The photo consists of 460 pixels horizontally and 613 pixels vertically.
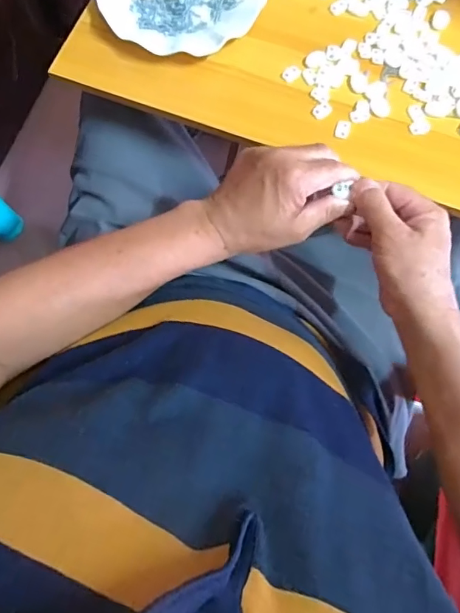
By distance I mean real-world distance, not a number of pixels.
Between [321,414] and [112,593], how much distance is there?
0.176m

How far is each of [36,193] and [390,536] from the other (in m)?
0.962

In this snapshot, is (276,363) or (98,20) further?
(98,20)

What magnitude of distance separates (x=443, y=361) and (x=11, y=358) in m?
0.324

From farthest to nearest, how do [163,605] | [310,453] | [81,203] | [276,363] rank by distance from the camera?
[81,203], [276,363], [310,453], [163,605]

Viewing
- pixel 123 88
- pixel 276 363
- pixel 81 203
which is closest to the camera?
pixel 276 363

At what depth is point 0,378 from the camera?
0.364m

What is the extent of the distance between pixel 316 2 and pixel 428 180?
0.778ft

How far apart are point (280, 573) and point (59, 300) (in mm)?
236

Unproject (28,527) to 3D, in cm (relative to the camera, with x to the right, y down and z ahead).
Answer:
(-8.2, 8.6, 20.1)

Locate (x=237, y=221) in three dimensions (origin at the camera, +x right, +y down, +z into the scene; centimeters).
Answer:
(0.5, -7.3, 38.2)

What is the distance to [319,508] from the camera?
28.0 cm

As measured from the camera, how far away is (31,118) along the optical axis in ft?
3.140

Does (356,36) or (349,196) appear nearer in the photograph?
(349,196)

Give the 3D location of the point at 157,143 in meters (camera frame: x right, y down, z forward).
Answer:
(-0.089, -0.200, 0.547)

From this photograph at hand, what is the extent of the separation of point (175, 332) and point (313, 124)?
0.867 feet

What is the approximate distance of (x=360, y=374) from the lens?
49.0 cm

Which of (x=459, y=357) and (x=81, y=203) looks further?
(x=81, y=203)

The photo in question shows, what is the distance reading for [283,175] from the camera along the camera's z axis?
0.369 metres

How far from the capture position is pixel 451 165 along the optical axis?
0.472 metres

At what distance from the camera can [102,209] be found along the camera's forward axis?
1.685 feet

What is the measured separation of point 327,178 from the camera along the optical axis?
1.270 feet

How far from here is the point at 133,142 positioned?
0.537 m
